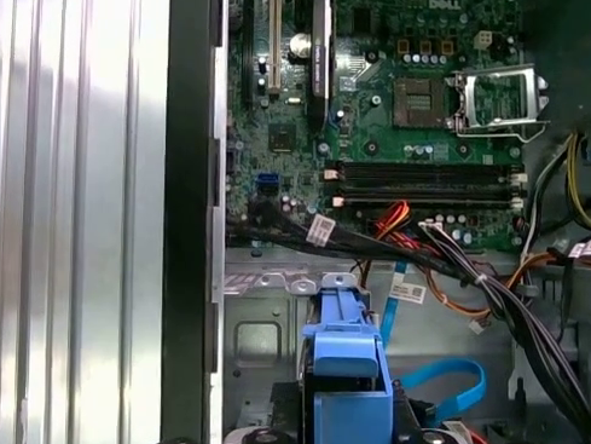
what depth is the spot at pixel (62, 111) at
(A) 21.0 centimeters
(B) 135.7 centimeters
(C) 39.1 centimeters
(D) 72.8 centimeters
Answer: (C)
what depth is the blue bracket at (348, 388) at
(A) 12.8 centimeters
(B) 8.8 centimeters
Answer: (A)
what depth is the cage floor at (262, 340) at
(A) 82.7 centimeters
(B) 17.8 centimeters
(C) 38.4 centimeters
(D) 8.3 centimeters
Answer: (C)
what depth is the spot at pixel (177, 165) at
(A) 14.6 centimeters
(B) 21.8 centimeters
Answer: (B)
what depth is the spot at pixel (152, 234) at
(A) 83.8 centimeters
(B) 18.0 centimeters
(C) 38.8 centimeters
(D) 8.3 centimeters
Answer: (C)
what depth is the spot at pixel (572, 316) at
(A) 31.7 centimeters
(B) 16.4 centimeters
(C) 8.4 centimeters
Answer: (A)
